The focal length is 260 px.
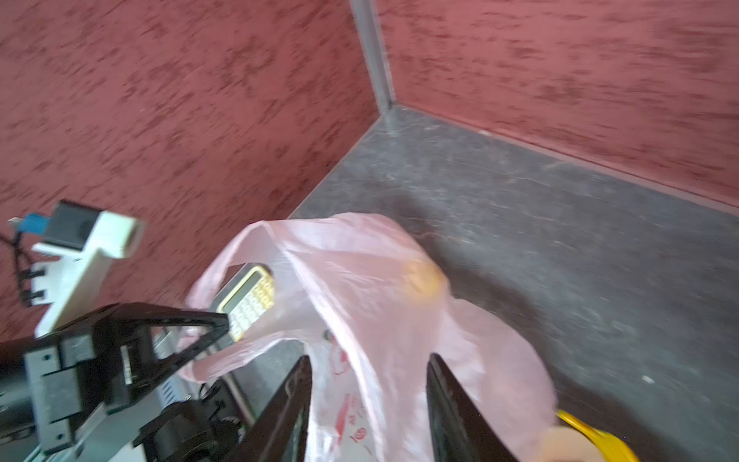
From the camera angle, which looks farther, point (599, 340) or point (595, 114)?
point (595, 114)

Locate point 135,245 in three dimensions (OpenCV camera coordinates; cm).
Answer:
(-19.5, 1.7, 22.1)

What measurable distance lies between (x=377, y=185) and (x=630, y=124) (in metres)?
0.455

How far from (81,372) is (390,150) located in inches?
24.32

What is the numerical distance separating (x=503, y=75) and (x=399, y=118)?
0.275 metres

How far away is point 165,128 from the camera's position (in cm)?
44.6

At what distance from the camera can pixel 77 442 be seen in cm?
16.3

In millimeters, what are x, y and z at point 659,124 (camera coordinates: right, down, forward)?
(449, -140, 393)

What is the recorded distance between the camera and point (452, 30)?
0.511m

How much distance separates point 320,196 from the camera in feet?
2.172

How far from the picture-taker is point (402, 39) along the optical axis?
606mm

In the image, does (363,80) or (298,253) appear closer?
(298,253)

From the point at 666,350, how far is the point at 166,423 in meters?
0.663

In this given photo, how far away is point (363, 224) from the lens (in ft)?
1.101

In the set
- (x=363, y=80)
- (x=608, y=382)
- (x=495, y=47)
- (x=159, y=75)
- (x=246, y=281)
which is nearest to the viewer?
(x=608, y=382)

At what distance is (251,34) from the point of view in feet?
1.570

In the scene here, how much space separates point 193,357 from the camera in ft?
0.728

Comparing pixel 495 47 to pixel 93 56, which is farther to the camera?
pixel 495 47

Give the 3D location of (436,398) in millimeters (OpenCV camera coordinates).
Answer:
(21, 47, 73)

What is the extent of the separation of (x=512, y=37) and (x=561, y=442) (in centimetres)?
55.0

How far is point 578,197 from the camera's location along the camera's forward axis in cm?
46.6

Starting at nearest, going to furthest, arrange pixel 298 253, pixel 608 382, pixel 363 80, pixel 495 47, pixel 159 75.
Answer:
pixel 298 253, pixel 608 382, pixel 159 75, pixel 495 47, pixel 363 80

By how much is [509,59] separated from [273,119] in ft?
1.583
